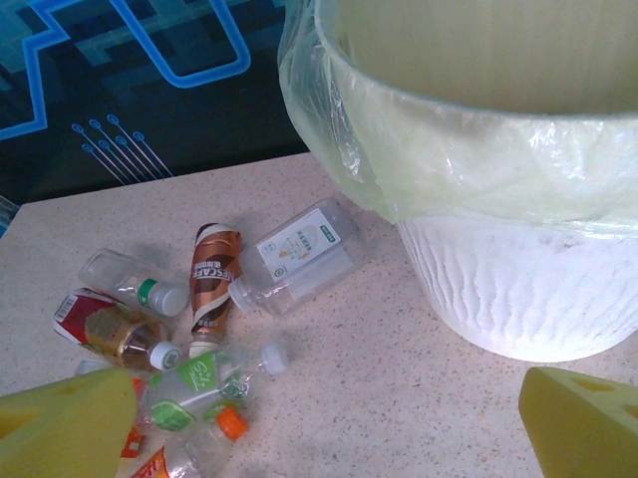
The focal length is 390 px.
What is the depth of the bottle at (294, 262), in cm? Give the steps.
Real size ≈ 16.2 cm
Endpoints: (234, 302), (355, 224)
Size in the image = sqrt((355 - 234)^2 + (302 - 224)^2) = 144 px
Distance = focal length * real size / size in the image = 390 * 16.2 / 144 = 43.9 cm
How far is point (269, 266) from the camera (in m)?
0.439
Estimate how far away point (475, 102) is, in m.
0.376
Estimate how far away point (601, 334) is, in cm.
27.6
